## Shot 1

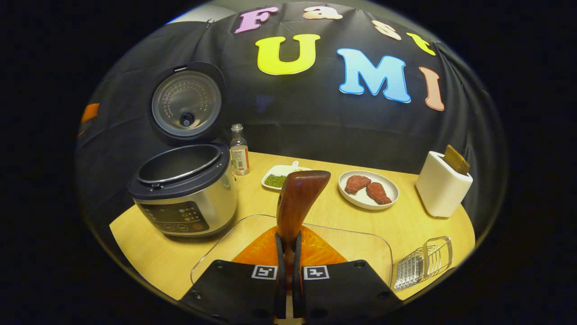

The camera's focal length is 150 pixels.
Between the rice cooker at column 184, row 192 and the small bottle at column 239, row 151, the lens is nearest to the rice cooker.
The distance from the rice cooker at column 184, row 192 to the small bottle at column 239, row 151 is 0.318 metres.
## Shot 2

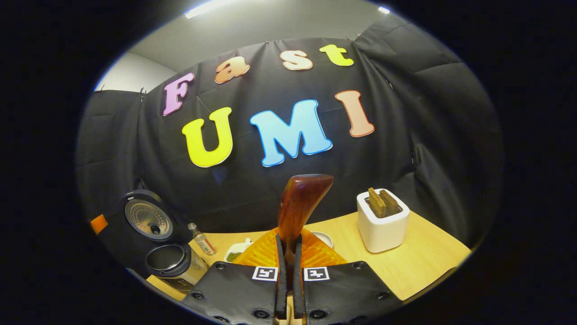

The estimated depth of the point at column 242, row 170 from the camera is 0.715 metres.
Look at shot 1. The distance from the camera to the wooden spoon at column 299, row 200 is 0.089 metres.
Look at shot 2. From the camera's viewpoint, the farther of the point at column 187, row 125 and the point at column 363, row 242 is the point at column 187, row 125.
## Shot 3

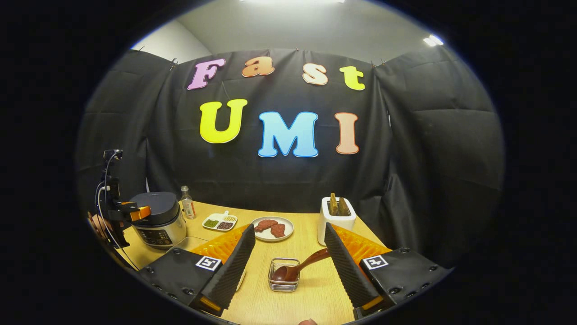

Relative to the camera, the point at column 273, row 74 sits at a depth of 0.815 metres.
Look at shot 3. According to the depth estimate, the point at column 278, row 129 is 0.850 metres from the camera.
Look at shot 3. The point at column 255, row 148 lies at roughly 0.852 metres from the camera.
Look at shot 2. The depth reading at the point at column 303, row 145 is 0.710 metres.
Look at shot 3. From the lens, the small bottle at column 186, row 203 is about 0.566 metres away.
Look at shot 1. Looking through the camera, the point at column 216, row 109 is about 0.301 metres away.
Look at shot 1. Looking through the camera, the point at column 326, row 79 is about 0.538 metres away.
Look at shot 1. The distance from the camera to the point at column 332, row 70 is 0.511 metres.
